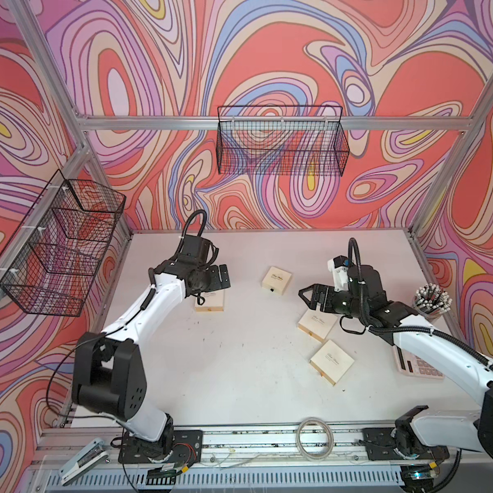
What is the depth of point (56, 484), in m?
0.699
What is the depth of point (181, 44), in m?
0.777
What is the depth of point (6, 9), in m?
0.675
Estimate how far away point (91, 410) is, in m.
0.456
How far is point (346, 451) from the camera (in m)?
0.742
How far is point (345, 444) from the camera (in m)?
0.762
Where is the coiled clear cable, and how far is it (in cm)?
(313, 418), 77.9 cm
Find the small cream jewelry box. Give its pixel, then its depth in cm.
(275, 280), 102.8 cm
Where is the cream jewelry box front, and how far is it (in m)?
(331, 361), 0.853 m
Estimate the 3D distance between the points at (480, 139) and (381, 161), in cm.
27.9
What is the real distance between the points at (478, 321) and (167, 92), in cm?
114.2
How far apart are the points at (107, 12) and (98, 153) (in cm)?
39.6
